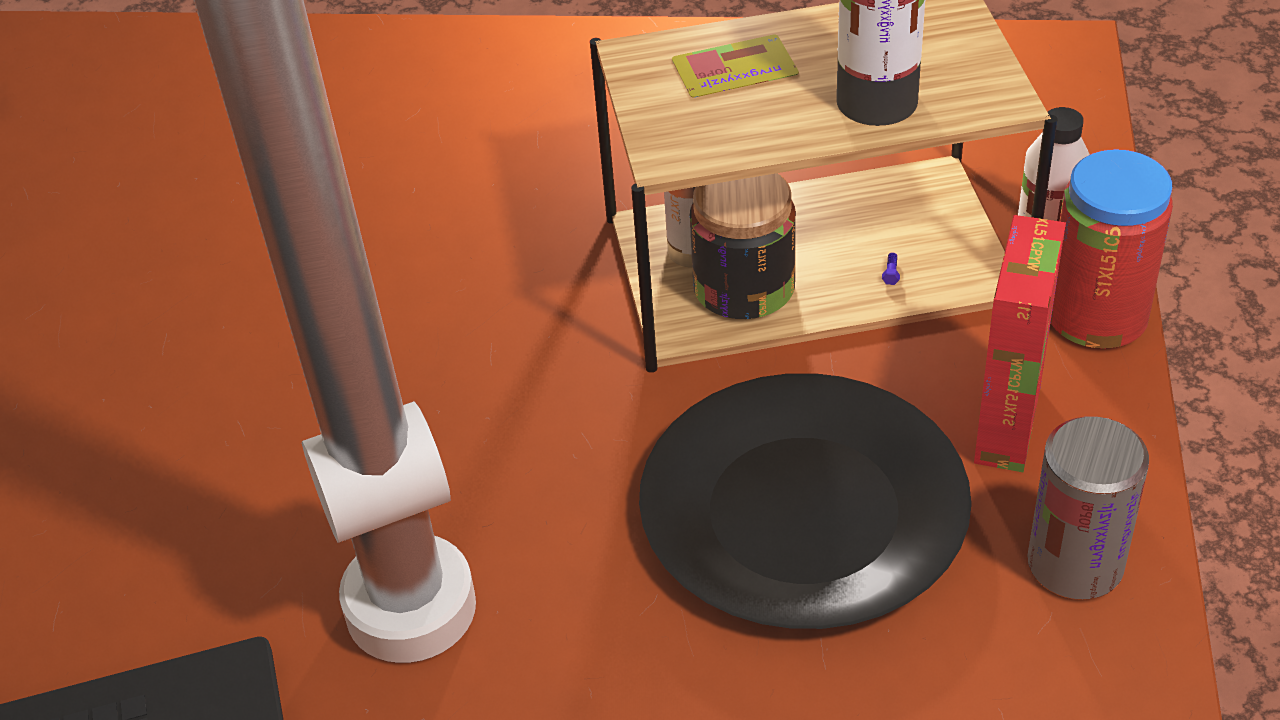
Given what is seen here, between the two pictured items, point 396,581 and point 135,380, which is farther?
point 135,380

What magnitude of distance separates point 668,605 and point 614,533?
0.249 feet

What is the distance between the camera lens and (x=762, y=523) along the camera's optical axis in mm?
1262

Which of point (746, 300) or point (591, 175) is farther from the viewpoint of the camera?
point (591, 175)

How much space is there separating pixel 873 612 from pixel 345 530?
358 millimetres

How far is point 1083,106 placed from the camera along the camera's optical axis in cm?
157.6

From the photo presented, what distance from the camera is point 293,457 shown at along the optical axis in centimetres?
133.7

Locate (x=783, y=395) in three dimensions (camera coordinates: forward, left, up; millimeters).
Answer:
(1331, -109, -27)

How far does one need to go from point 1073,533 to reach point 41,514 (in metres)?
0.75

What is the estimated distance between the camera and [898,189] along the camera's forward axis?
1.50 meters

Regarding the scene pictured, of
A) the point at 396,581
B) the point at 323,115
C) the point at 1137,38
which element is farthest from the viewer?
the point at 1137,38

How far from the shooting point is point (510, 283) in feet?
4.78

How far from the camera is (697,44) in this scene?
1.36 meters

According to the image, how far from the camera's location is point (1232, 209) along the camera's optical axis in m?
2.59

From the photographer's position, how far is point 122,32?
174.4cm

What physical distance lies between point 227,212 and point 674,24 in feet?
1.54

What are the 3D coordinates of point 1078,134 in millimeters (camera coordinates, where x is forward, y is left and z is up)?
(1361, -340, 175)
